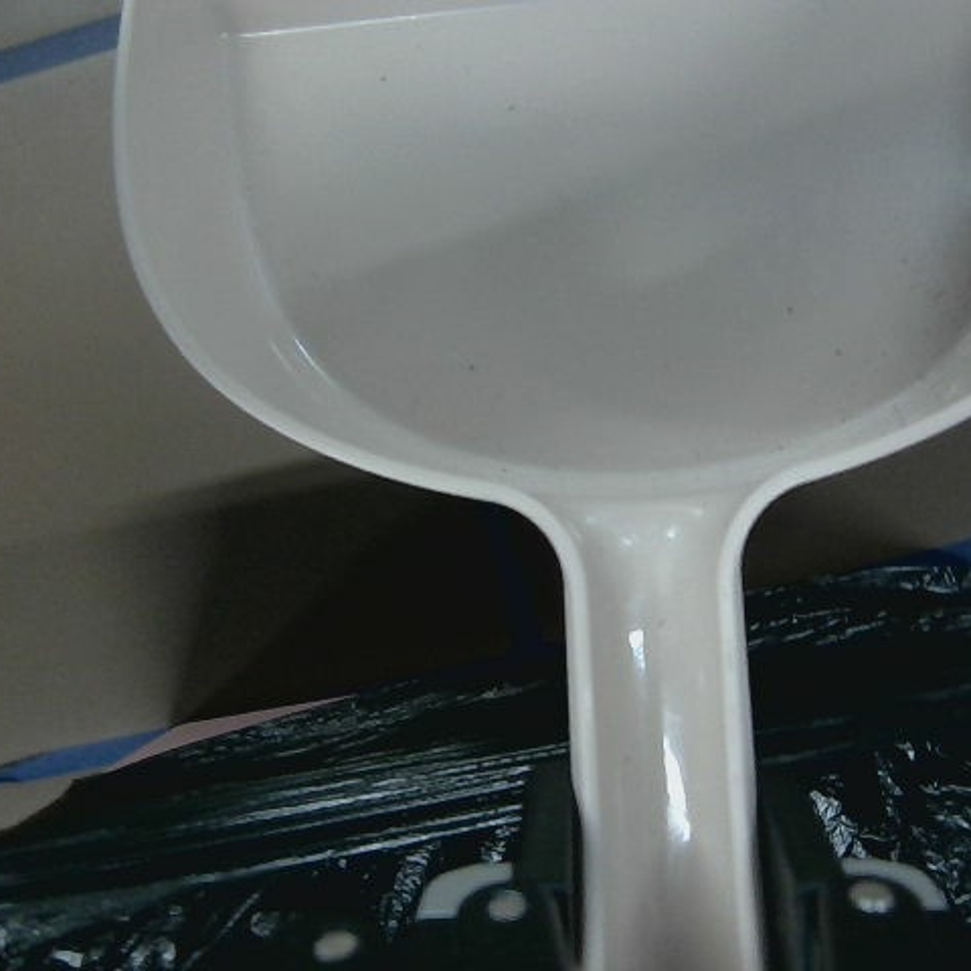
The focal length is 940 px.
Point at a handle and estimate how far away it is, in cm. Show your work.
Pixel: (660, 727)
Endpoints: (570, 740), (750, 734)
Size in the image = sqrt((750 - 570)**2 + (740 - 734)**2) = 180 px
Physical size ~ 2.8 cm
Distance = focal length * physical size / size in the image = 940 * 2.8 / 180 = 14.6 cm
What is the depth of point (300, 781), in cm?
24.6
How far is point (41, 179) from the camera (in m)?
0.304
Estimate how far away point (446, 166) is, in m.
0.230
